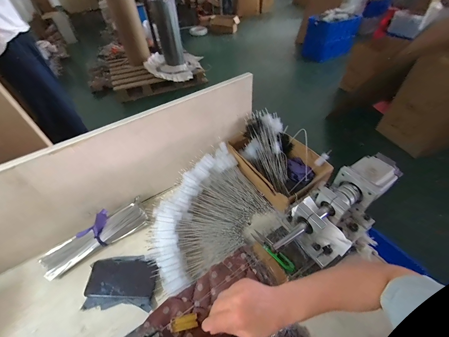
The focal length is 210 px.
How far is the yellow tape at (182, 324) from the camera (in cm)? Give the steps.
Endpoints: (169, 326), (197, 319)
Actual size: about 5.4 cm
Size in pixels = sqrt((197 - 169)^2 + (326 - 319)^2) = 29 px
Distance from the camera = focal length * actual size / size in pixels = 210 * 5.4 / 29 = 39.1 cm
